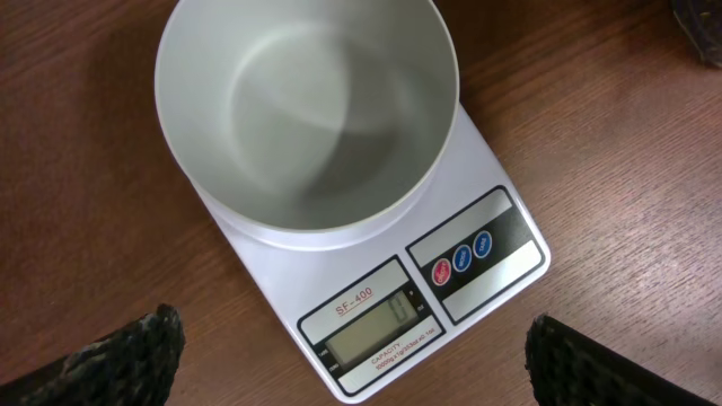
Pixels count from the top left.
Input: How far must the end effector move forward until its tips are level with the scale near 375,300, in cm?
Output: In the pointing direction, the distance still to close between the jaws and the scale near 375,300 is 9.1 cm.
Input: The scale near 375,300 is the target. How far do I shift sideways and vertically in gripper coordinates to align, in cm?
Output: To center the scale near 375,300 on the tool axis, the gripper moves 0.8 cm to the right and 6.8 cm down.
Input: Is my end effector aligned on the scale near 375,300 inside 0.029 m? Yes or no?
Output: no
